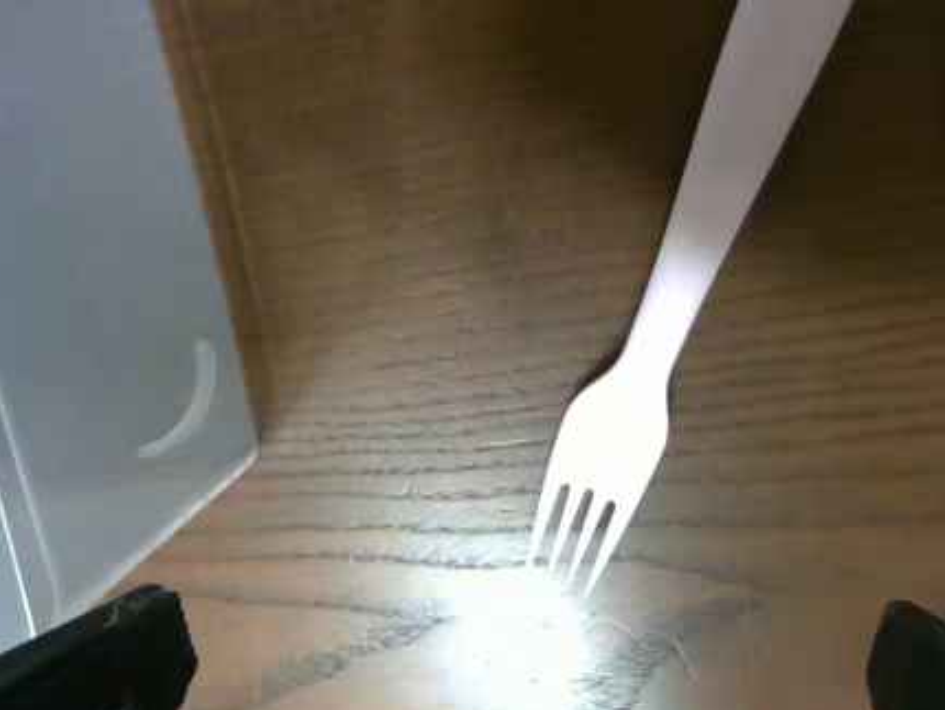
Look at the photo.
[request] Using pixel coordinates with the origin at the top-left corner, does the white plastic fork at 609,440 have a smaller x value than the white utensil handle at 781,34?
[reply] Yes
[request] If the white plastic fork at 609,440 should be pushed away from the white utensil handle at 781,34, do the fingers go on its left or right side in the camera image?
[reply] Right
